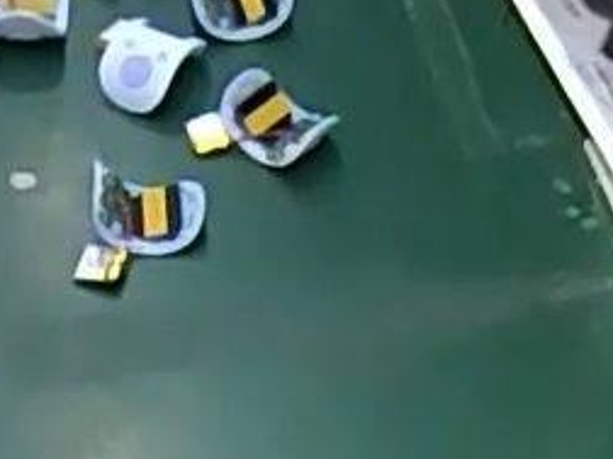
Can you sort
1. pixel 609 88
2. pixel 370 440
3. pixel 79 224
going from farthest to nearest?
pixel 609 88, pixel 79 224, pixel 370 440

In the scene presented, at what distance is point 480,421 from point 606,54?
0.191 metres

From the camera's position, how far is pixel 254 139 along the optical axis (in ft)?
1.831

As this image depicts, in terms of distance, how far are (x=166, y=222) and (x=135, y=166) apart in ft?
0.087

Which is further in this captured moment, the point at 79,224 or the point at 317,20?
the point at 317,20

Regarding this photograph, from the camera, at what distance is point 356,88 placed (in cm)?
57.7

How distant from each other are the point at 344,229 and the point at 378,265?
0.023m

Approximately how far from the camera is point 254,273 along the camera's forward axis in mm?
529

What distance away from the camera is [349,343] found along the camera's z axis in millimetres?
505

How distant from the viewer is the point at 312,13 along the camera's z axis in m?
0.614

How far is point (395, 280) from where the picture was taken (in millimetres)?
527

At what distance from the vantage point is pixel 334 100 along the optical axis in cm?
57.3

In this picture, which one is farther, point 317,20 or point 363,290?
point 317,20

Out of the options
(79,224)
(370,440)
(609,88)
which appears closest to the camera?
(370,440)

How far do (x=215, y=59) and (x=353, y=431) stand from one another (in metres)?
0.179

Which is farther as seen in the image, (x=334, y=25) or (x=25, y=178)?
(x=334, y=25)

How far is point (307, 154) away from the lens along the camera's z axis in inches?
21.92

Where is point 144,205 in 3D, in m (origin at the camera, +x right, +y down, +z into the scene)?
(-0.060, -0.009, 0.539)

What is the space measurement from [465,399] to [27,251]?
168 millimetres

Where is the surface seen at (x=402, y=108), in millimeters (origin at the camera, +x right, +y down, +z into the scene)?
(38, -49, 576)

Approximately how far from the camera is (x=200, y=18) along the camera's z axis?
591 mm

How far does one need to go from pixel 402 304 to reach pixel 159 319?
8.6 centimetres

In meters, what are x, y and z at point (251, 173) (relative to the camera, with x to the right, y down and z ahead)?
(-0.021, -0.021, 0.555)
